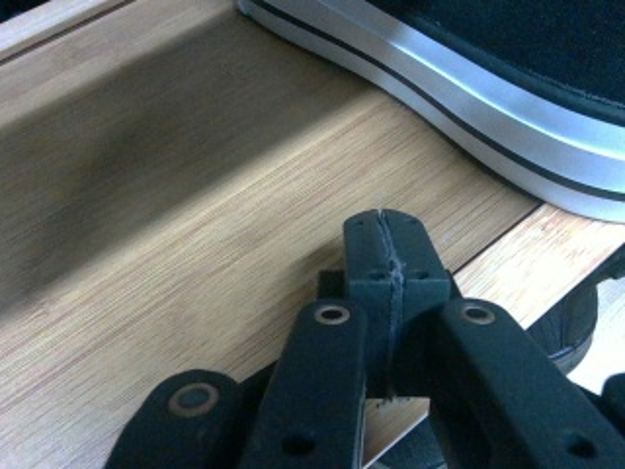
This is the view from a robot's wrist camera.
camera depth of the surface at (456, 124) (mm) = 122
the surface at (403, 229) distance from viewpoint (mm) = 91
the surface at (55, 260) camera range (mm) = 128
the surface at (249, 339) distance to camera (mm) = 107
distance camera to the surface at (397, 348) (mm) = 78
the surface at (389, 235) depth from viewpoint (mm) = 89
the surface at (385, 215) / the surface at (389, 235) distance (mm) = 8
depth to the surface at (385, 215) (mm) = 96
